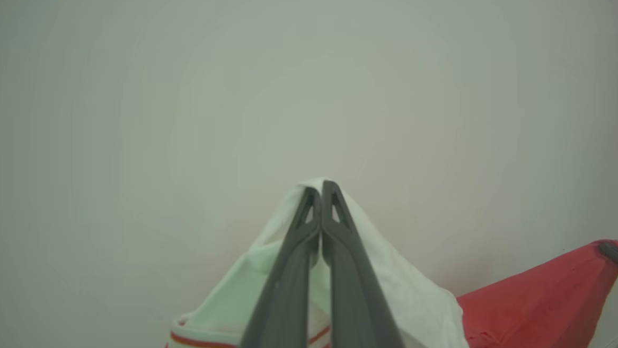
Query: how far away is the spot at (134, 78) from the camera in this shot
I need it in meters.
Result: about 0.176 meters
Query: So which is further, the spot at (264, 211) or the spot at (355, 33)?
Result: the spot at (355, 33)
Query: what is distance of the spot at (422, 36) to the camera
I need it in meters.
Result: about 0.293 meters
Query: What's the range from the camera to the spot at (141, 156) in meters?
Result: about 0.183 meters
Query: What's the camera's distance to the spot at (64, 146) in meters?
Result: about 0.166 meters
